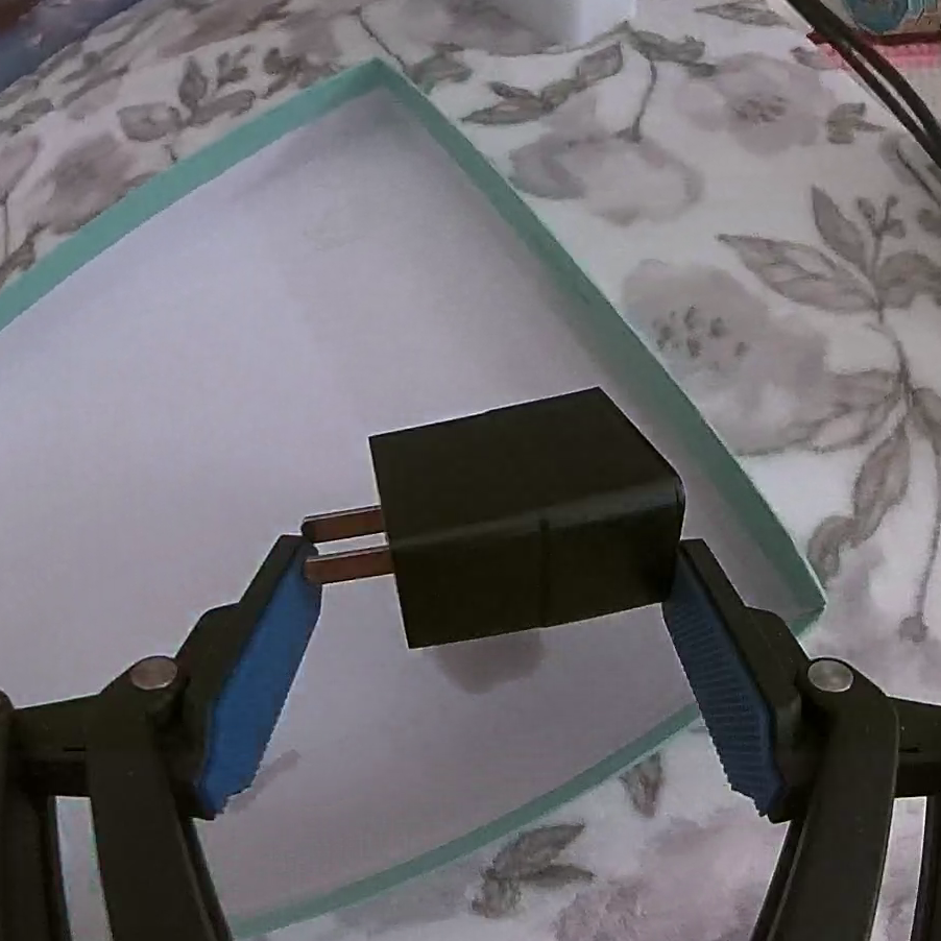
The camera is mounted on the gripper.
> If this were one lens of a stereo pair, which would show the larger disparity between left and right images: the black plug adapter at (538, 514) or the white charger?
the black plug adapter
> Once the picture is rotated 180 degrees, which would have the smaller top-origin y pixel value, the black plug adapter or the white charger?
the black plug adapter
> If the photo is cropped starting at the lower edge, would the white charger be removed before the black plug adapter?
no
